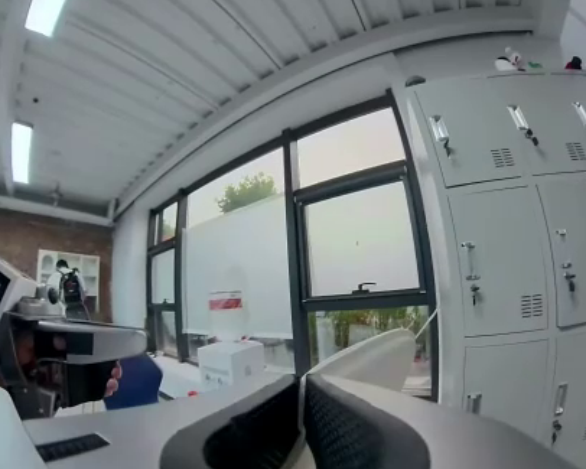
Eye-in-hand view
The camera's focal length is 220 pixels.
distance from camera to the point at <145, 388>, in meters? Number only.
1.108
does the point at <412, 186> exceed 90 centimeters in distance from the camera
Yes
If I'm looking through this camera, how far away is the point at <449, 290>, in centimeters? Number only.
57.0
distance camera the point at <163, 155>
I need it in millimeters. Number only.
2578
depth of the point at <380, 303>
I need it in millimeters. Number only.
1310
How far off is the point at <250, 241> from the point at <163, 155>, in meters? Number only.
1.763
